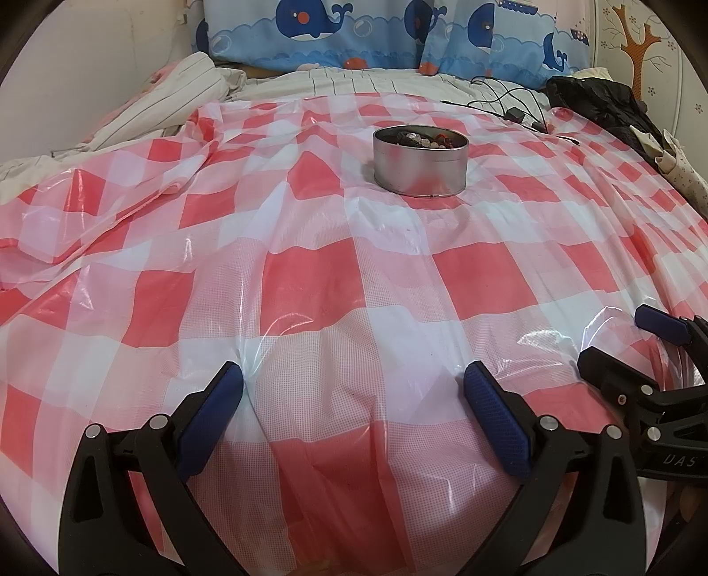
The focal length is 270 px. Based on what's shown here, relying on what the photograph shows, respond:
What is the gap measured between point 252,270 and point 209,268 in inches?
1.19

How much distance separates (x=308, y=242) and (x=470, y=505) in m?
0.159

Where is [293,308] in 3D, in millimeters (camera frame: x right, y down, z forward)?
(-30, 10, 134)

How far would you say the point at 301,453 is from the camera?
8.8cm

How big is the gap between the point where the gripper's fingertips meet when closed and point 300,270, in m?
0.056

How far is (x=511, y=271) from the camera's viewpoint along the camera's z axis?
155mm

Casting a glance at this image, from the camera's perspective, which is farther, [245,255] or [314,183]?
[314,183]

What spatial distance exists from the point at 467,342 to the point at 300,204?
14.4 cm

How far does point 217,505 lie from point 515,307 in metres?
0.176

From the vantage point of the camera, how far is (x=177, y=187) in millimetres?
200

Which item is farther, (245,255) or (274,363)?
(245,255)

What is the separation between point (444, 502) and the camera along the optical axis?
71 millimetres

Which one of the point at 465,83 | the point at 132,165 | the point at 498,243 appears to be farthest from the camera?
the point at 465,83

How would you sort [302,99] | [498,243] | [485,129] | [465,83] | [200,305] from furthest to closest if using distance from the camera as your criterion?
[465,83] → [302,99] → [485,129] → [498,243] → [200,305]

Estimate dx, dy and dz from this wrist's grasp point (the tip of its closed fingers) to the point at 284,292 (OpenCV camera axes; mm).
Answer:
(-35, -33, 9)

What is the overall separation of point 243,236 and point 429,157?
163 millimetres

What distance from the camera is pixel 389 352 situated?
4.55 inches

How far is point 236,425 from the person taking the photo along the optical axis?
0.312 ft

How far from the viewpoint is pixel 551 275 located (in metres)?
0.150

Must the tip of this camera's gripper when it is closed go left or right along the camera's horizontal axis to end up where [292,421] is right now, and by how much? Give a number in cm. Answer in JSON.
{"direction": "left", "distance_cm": 2.3}

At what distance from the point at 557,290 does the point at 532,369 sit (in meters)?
0.067

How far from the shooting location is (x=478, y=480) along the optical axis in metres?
0.075

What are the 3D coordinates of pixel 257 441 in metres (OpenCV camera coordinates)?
(-0.037, 0.060, 0.091)

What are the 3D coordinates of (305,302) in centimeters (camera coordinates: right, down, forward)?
(-2.4, 0.7, 13.6)

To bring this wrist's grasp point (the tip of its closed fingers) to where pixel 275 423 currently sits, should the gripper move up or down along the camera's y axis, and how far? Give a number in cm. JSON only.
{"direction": "down", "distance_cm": 1.9}

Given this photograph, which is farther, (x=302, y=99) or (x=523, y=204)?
(x=302, y=99)

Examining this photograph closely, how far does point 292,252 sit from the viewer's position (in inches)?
6.21
